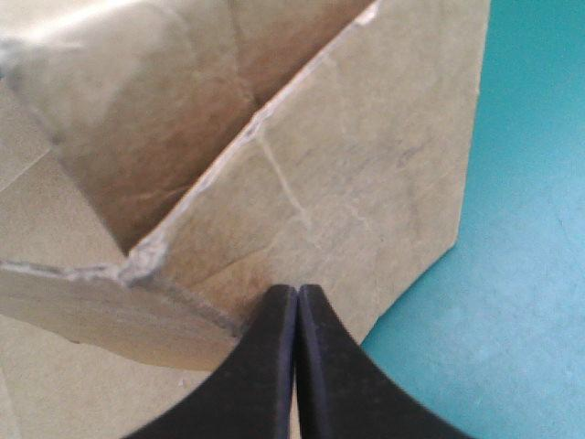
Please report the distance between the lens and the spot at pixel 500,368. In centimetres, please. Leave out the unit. 22.5
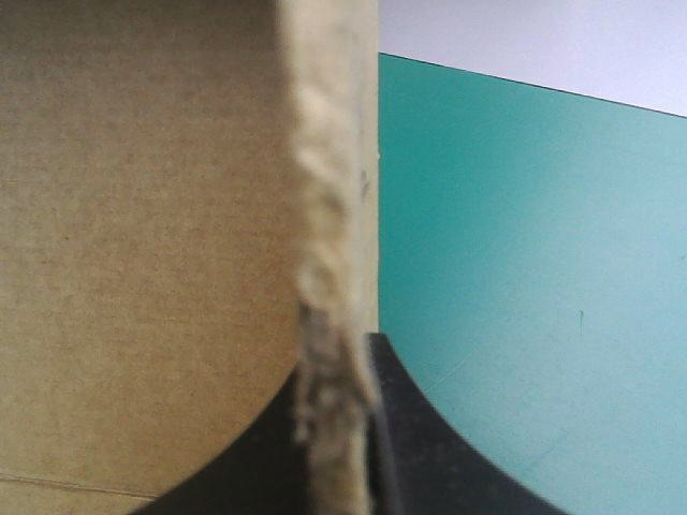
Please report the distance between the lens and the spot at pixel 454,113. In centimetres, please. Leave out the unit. 55.4
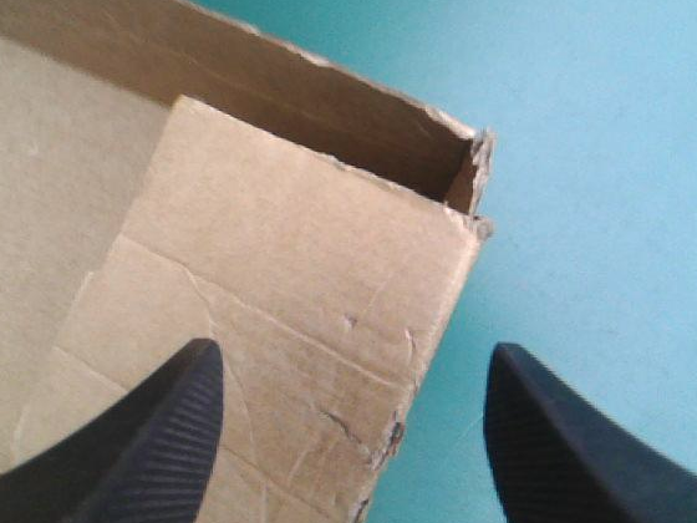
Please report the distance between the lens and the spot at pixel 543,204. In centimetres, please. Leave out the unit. 25.3
